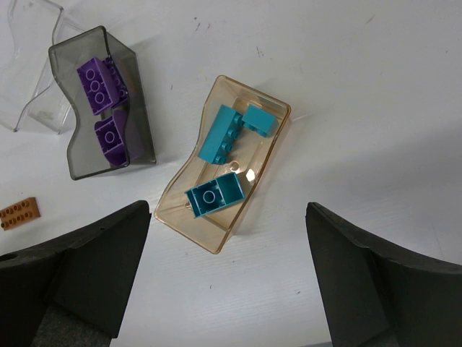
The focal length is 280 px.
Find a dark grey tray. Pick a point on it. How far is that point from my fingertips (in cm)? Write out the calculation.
Where the fingertips would meet: pixel (226, 208), depth ≈ 14.9 cm
Dark grey tray: pixel (76, 50), depth ≈ 33.6 cm
Ahead = object depth - fingertip depth = 33.6 - 14.9 = 18.7 cm
Right of the fingertips ≈ -18.8 cm
Down from the fingertips ≈ -16.3 cm
Straight-line distance = √(ahead² + right² + down²) = √(18.7² + (-18.8)² + (-16.3)²) = 31.1 cm
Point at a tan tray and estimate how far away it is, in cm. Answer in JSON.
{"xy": [209, 235], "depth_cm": 34.2}
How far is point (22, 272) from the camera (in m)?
0.063
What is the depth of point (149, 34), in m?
0.365
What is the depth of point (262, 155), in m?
0.328
